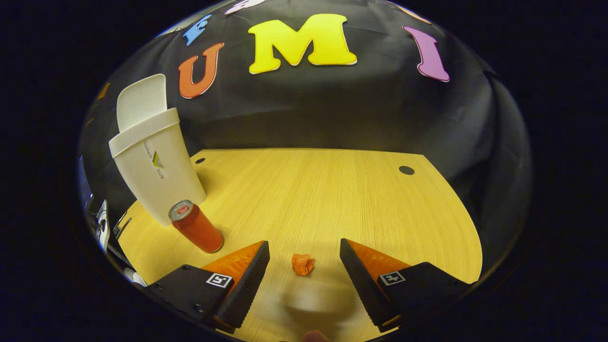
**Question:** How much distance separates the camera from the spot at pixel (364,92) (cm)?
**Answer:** approx. 38.7 cm

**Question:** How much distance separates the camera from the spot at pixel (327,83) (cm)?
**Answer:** approx. 39.1 cm

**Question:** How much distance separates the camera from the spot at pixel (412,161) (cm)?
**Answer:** approx. 45.2 cm

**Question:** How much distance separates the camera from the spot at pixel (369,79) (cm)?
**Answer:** approx. 34.9 cm

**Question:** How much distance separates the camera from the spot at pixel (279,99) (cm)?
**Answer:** approx. 45.5 cm

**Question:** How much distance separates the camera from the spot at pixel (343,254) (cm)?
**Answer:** approx. 13.5 cm

